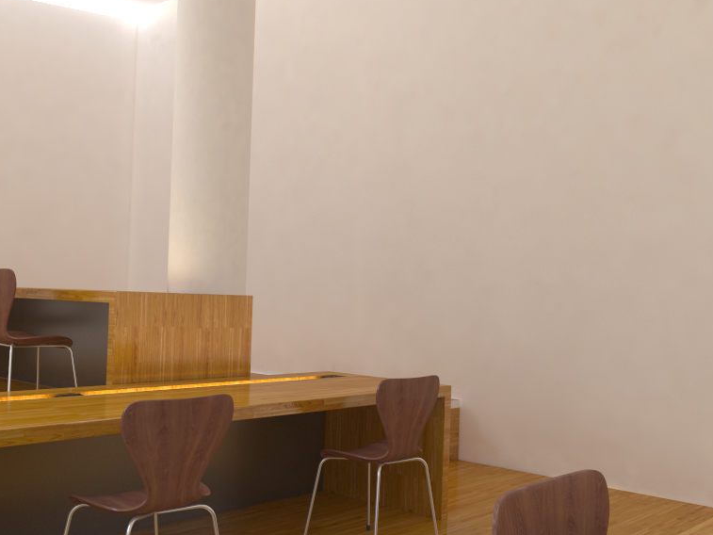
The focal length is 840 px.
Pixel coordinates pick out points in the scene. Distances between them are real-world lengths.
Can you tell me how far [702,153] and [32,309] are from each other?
4024mm

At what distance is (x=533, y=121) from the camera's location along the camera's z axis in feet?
16.5

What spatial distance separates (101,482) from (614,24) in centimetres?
360

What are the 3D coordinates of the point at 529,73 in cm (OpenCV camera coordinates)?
(103, -115, 506)

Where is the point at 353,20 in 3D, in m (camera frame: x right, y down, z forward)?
(-0.02, -1.76, 6.00)

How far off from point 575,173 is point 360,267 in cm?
167

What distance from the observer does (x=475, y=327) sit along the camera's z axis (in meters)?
5.22

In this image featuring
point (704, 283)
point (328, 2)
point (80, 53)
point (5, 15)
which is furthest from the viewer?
point (80, 53)

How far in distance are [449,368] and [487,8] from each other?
226 centimetres

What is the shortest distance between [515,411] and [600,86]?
193 cm

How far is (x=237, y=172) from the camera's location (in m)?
4.43

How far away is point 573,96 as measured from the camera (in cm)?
487

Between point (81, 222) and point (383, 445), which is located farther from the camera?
point (81, 222)

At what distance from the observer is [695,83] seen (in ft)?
14.6

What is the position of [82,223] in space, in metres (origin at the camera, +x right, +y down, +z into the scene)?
(-2.43, -0.39, 7.30)

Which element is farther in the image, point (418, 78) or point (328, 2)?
point (328, 2)

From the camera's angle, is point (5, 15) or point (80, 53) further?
point (80, 53)

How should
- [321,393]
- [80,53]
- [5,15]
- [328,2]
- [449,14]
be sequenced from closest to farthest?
[321,393], [449,14], [328,2], [5,15], [80,53]

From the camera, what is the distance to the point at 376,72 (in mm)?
5835

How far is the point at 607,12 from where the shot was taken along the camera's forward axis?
15.6ft

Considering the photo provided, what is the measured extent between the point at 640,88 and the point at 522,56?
30.6 inches

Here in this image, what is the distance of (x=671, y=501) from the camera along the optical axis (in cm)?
435

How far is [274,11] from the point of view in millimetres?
6538
